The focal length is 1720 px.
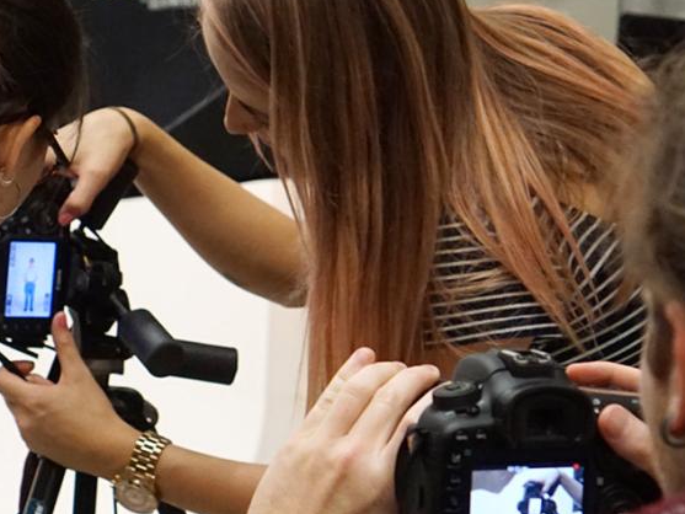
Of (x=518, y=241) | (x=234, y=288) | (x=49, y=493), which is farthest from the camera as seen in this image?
(x=234, y=288)

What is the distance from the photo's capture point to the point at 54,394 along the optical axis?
1.69 metres

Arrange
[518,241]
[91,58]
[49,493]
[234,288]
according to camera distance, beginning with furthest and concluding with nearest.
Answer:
[234,288] > [91,58] > [49,493] > [518,241]

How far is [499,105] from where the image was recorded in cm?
158

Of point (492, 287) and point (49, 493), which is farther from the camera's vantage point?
point (49, 493)

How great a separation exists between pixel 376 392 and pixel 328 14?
0.57 meters

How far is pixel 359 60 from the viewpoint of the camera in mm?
1499

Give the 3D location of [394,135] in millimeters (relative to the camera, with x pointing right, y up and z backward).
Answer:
(45, 107, -1516)

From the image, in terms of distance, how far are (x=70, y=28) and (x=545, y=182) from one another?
0.44 m

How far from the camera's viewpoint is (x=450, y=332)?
150 cm

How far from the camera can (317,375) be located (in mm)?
1547

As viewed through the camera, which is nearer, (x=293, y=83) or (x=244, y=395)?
(x=293, y=83)

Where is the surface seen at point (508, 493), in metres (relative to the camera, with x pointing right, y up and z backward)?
(0.09, -0.13, -0.98)

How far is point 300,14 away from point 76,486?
65 centimetres

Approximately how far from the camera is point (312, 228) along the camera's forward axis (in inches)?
59.9

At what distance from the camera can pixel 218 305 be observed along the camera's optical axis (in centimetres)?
307

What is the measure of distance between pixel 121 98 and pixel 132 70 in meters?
0.04

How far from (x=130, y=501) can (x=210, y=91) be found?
2.65ft

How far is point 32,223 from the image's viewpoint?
1.70m

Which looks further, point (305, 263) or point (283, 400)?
point (283, 400)

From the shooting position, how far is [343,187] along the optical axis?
1.51 metres

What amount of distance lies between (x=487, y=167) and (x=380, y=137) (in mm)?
99

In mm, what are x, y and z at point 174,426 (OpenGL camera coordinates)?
(-304, -305, -3087)
